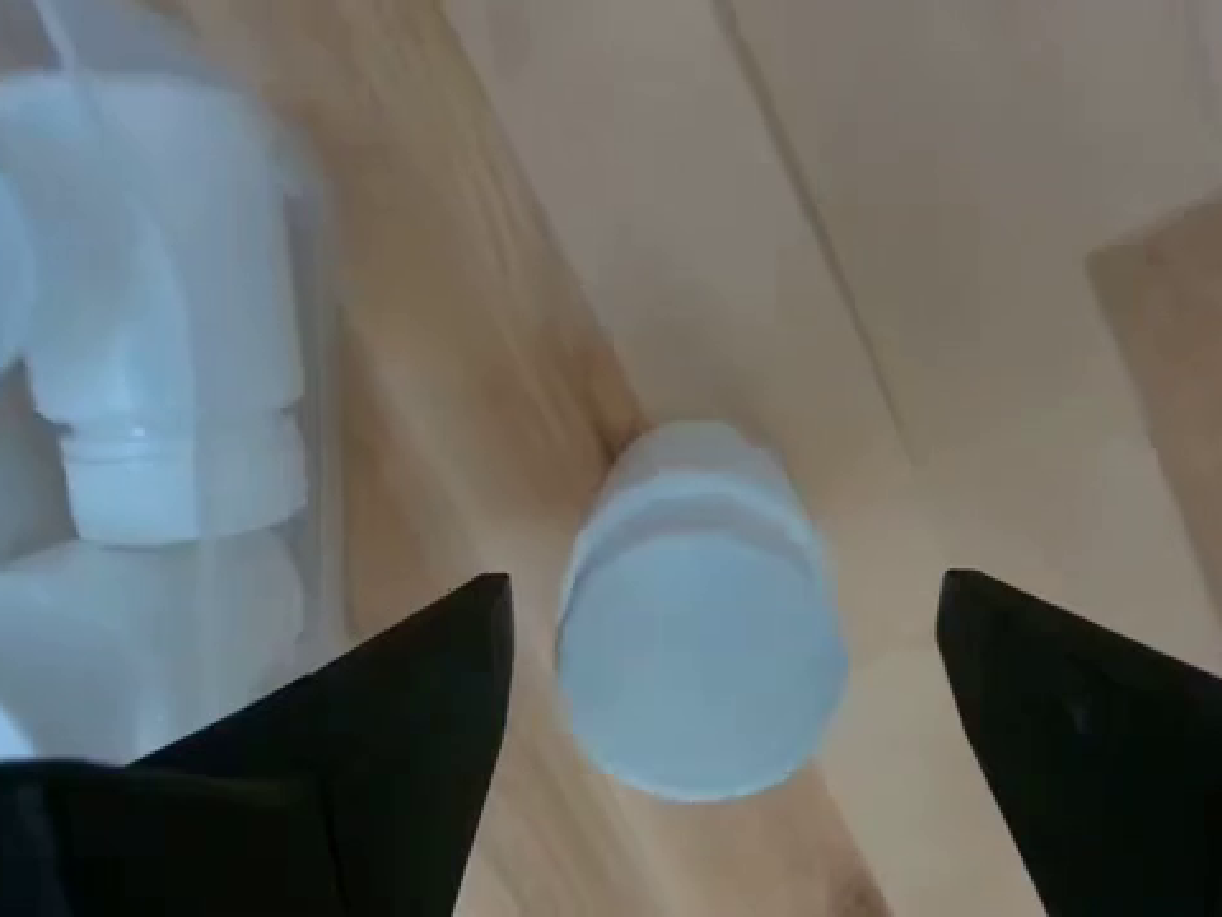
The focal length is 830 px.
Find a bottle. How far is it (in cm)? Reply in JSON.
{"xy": [131, 151], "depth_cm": 11.8}
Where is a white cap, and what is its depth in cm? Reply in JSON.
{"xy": [204, 482], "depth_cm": 12.8}
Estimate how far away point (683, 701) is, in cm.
10.1
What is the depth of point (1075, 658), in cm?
7.8
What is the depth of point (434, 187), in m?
0.158
